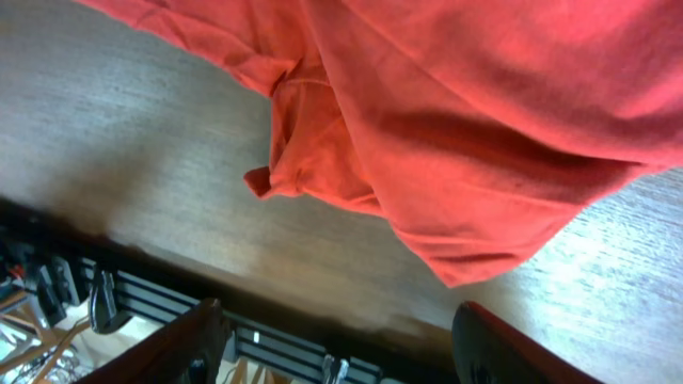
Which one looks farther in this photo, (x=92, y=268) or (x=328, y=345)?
(x=92, y=268)

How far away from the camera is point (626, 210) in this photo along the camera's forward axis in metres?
0.190

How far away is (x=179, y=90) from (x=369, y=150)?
142 mm

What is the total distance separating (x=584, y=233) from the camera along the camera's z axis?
20.2cm

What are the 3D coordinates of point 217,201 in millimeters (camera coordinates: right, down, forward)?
(-95, 8, 270)

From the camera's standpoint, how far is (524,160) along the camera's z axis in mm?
171

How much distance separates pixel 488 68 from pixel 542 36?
2.7cm

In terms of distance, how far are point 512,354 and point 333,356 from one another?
24.0 centimetres

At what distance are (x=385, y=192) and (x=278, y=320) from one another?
0.613ft

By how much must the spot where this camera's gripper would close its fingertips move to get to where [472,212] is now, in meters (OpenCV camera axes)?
(0.070, -0.023, 0.087)

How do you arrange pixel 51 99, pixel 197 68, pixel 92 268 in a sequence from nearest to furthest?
pixel 197 68 < pixel 51 99 < pixel 92 268

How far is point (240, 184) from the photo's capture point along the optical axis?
0.839ft

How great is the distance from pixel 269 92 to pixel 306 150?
44mm

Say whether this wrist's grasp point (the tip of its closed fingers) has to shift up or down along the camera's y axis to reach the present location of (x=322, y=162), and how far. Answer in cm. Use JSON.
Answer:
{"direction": "up", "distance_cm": 5.1}

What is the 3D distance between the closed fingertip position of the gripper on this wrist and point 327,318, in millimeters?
213

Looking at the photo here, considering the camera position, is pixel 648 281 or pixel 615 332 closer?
pixel 648 281

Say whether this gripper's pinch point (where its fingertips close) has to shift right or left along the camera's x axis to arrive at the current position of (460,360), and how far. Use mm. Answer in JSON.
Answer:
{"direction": "right", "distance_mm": 32}

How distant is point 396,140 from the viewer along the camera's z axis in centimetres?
18.0

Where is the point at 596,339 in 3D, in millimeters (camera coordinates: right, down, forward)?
(173, 100, 230)

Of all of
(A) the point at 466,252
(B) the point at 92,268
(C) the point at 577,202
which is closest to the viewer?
(C) the point at 577,202

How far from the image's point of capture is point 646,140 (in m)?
0.157

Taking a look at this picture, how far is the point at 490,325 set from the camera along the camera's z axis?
7.6 centimetres

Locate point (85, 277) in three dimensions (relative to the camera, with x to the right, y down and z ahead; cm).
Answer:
(-24.6, 8.5, 33.4)

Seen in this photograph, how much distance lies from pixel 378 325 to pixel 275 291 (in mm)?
91

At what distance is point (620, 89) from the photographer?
15.9 centimetres

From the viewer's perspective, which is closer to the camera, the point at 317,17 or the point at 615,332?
the point at 317,17

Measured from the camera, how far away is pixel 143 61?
0.232m
